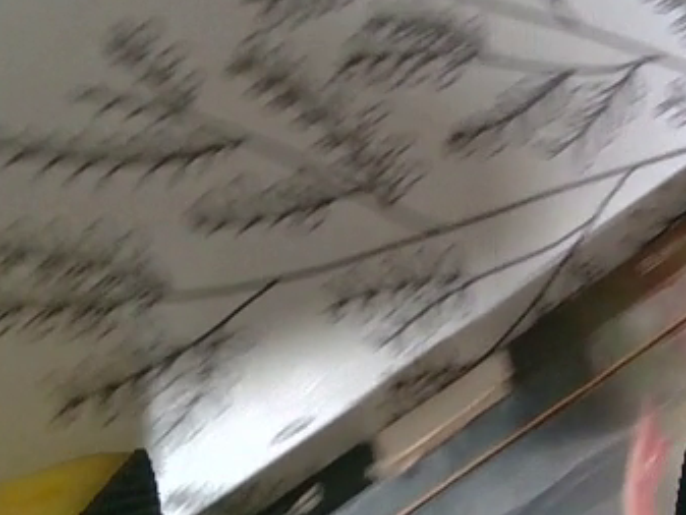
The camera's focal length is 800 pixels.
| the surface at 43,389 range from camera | 97 mm |
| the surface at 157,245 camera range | 93 mm |
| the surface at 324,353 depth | 102 mm |
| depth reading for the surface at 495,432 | 112 mm |
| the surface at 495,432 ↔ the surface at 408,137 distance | 45 mm |
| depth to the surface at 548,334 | 108 mm |
